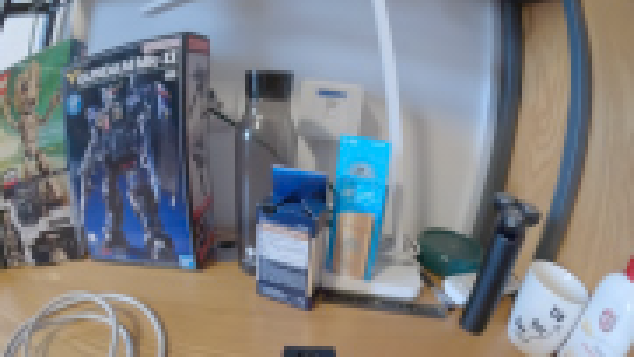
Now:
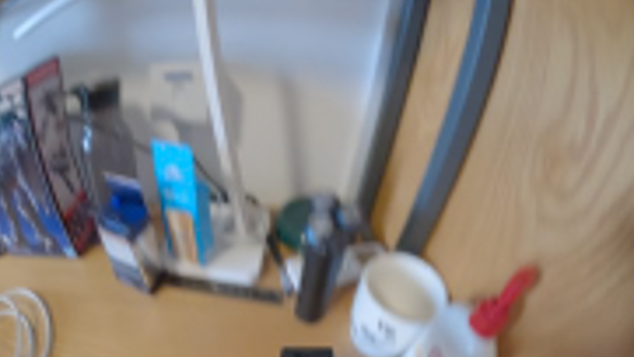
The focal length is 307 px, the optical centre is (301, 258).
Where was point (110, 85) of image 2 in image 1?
[282, 75]
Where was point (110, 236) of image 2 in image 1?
[278, 232]
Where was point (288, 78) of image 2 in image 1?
[420, 114]
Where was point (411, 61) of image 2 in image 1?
[517, 102]
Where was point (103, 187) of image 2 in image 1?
[265, 182]
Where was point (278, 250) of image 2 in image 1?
[424, 273]
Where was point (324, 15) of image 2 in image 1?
[445, 60]
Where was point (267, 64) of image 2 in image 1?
[402, 99]
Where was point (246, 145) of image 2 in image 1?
hidden
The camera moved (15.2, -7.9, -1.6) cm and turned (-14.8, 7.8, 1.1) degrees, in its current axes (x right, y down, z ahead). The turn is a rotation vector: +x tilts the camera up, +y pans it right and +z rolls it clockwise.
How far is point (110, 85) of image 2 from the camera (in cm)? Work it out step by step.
In image 1: (282, 75)
Lens distortion: too large to triangulate
Depth by eye ≈ 24.7 cm
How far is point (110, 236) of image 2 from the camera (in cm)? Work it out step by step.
In image 1: (278, 232)
Lens distortion: too large to triangulate
Depth by eye ≈ 29.9 cm
